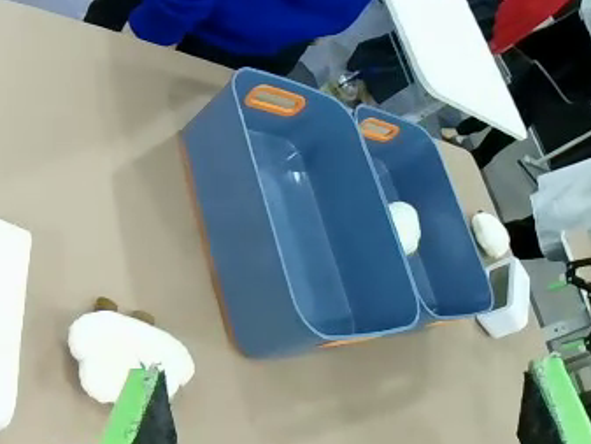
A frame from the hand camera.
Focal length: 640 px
- Estimate depth: the spot at pixel x=537, y=336.
A) 111.4 centimeters B) 58.0 centimeters
- A
- How far away does the spot at pixel x=71, y=34 sit from the point where this was shot?
A) 58.7 centimeters B) 27.2 centimeters C) 5.8 centimeters D) 12.6 centimeters
- A
- How far back is the spot at pixel x=484, y=369 relative to the spot at pixel x=151, y=197, as seen by the camera?
A) 32.1 centimeters B) 64.2 centimeters
- A
- between the spot at pixel x=56, y=123 and the spot at pixel x=470, y=293 which is further from camera
A) the spot at pixel x=56, y=123 B) the spot at pixel x=470, y=293
- B
- Please give distance of the spot at pixel x=151, y=197 from the spot at pixel x=7, y=176.
A) 59.5 centimeters B) 14.6 centimeters C) 29.5 centimeters D) 120.1 centimeters
- B
- Camera distance of the spot at pixel x=7, y=176?
A) 86.1 centimeters B) 47.8 centimeters C) 155.1 centimeters
- B
